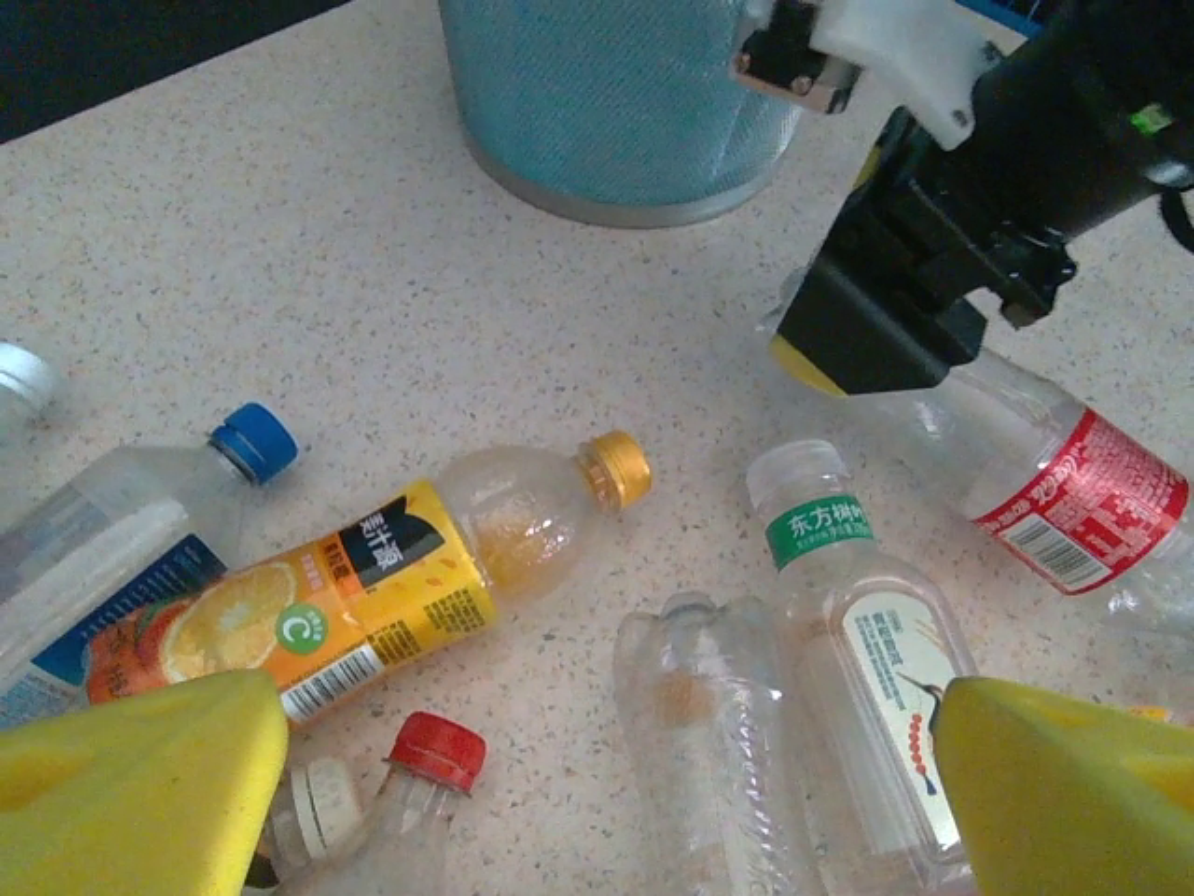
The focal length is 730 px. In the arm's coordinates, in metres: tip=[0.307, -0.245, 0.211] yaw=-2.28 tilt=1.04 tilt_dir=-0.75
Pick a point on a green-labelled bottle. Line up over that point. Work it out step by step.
Green-labelled bottle: pixel (849, 596)
Spot straight below the gripper: (569, 839)
Offset right in the image ≈ 0.095 m
Offset up in the image ≈ 0.072 m
Image right, in the arm's axes = (cos(yaw), sin(yaw)) = (cos(-2.28), sin(-2.28)) = (-0.651, -0.759)
Image up, in the arm's axes = (-sin(yaw), cos(yaw)) = (0.759, -0.651)
Move = offset right × image right + offset up × image up = 0.095 × (-0.651, -0.759) + 0.072 × (0.759, -0.651) = (-0.007, -0.119) m
Goal = tip + move = (0.307, -0.245) + (-0.007, -0.119) = (0.300, -0.364) m
Length of the move = √((-0.007)² + (-0.119)²) = 0.119 m
Lined up before the move (within 0.02 m)? 0.119 ≥ 0.02, so no
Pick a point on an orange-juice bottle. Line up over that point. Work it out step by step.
Orange-juice bottle: pixel (355, 596)
Spot straight below the gripper: (569, 839)
Offset right in the image ≈ -0.075 m
Offset up in the image ≈ 0.066 m
Image right, in the arm's axes = (cos(yaw), sin(yaw)) = (cos(-2.28), sin(-2.28)) = (-0.651, -0.759)
Image up, in the arm's axes = (-sin(yaw), cos(yaw)) = (0.759, -0.651)
Move = offset right × image right + offset up × image up = -0.075 × (-0.651, -0.759) + 0.066 × (0.759, -0.651) = (0.099, 0.014) m
Goal = tip + move = (0.307, -0.245) + (0.099, 0.014) = (0.406, -0.231) m
Length of the move = √(0.099² + 0.014²) = 0.100 m
Lined up before the move (within 0.02 m)? 0.100 ≥ 0.02, so no
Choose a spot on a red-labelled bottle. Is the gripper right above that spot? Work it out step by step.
Red-labelled bottle: pixel (1075, 490)
Spot straight below the gripper: (569, 839)
Offset right in the image ≈ 0.176 m
Offset up in the image ≈ 0.106 m
Image right, in the arm's axes = (cos(yaw), sin(yaw)) = (cos(-2.28), sin(-2.28)) = (-0.651, -0.759)
Image up, in the arm's axes = (-sin(yaw), cos(yaw)) = (0.759, -0.651)
Move = offset right × image right + offset up × image up = 0.176 × (-0.651, -0.759) + 0.106 × (0.759, -0.651) = (-0.034, -0.203) m
Goal = tip + move = (0.307, -0.245) + (-0.034, -0.203) = (0.273, -0.448) m
Length of the move = √((-0.034)² + (-0.203)²) = 0.206 m
Lined up (within 0.02 m)? 0.206 ≥ 0.02, so no
